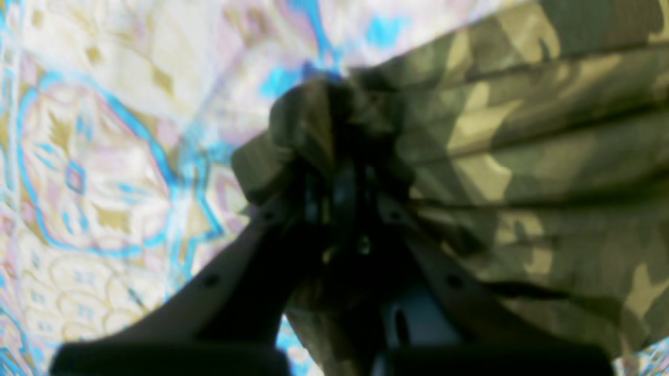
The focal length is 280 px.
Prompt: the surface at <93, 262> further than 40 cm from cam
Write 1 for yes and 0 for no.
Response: 0

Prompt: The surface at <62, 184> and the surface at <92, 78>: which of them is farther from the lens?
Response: The surface at <62, 184>

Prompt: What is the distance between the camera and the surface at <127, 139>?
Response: Approx. 12.5 cm

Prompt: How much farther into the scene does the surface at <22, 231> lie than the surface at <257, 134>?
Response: Approx. 4.4 cm

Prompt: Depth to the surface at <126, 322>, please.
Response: Approx. 17.2 cm

